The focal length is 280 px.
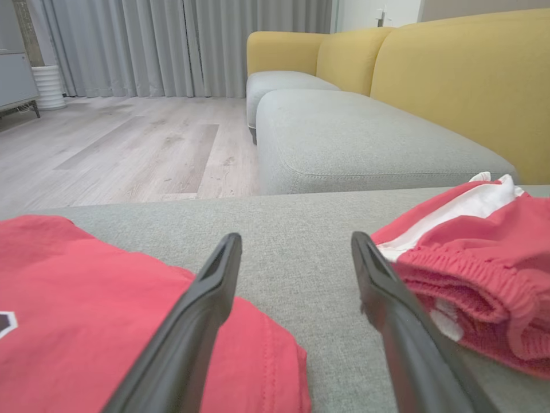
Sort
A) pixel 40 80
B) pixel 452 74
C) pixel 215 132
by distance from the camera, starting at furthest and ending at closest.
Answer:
pixel 40 80 > pixel 215 132 > pixel 452 74

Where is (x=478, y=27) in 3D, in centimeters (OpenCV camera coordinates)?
(60.9, -53.7, 79.5)

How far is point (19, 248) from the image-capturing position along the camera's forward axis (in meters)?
0.210

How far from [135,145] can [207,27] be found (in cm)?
204.1

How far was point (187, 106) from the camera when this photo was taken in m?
2.844

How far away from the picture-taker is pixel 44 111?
254.7 centimetres

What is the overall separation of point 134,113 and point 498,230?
9.322ft

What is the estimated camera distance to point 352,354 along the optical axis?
0.156 meters

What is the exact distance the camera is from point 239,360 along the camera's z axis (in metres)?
0.135

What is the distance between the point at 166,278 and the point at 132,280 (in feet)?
0.072

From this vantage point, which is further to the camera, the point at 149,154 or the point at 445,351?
the point at 149,154

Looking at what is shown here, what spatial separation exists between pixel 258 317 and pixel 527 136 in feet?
2.584

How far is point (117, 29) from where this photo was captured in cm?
300.7

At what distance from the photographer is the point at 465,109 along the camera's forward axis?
807 mm

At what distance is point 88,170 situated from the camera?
141.0 centimetres

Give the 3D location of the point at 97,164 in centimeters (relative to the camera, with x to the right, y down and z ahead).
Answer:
(-89.0, -21.1, 146.5)

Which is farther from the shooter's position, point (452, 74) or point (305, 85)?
point (305, 85)
